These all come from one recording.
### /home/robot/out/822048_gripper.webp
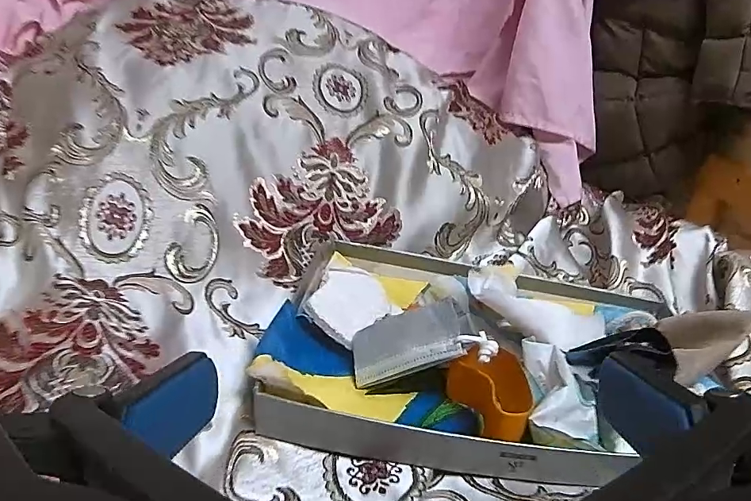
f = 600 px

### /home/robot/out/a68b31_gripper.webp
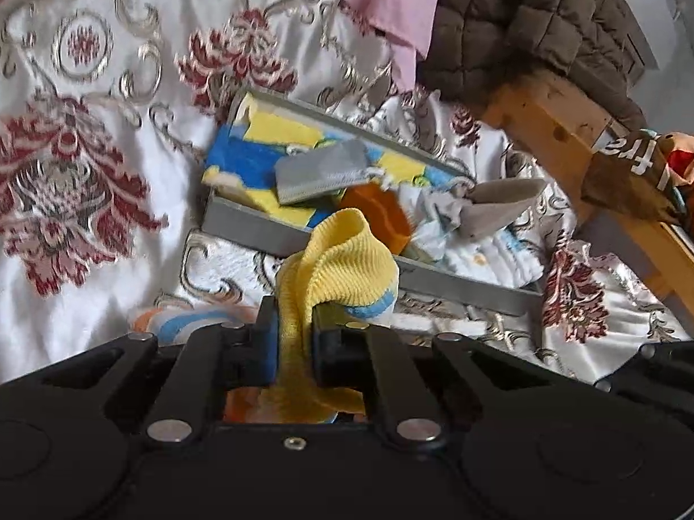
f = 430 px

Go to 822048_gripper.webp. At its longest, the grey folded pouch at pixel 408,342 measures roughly 9.3 cm.
